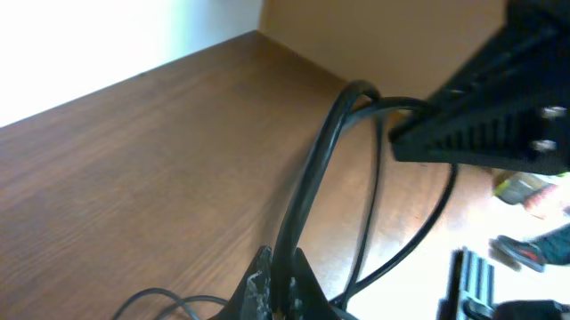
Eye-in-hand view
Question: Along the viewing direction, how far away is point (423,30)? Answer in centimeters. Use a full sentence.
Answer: The estimated depth of point (423,30) from the camera is 69.1 cm.

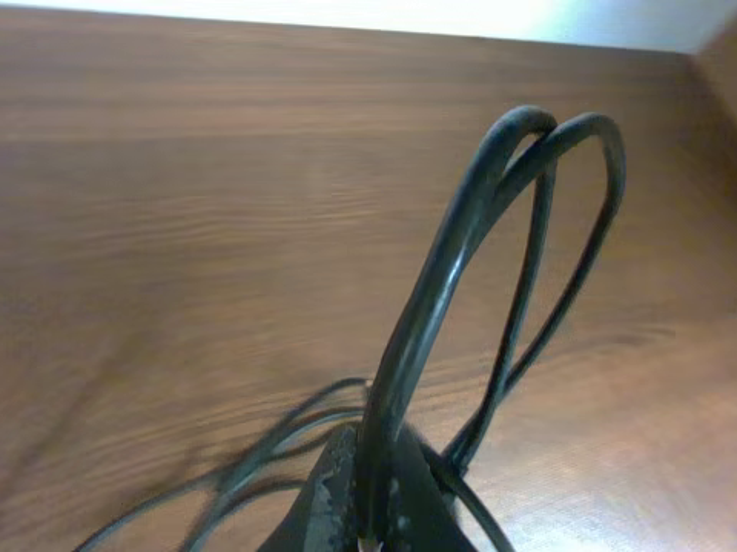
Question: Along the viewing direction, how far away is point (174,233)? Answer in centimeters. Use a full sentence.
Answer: The estimated depth of point (174,233) from the camera is 38.8 cm.

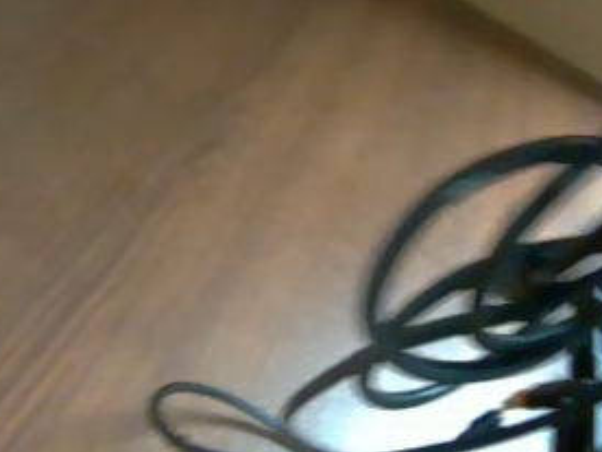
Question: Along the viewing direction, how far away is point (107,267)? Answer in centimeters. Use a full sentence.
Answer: The estimated depth of point (107,267) from the camera is 43.0 cm.

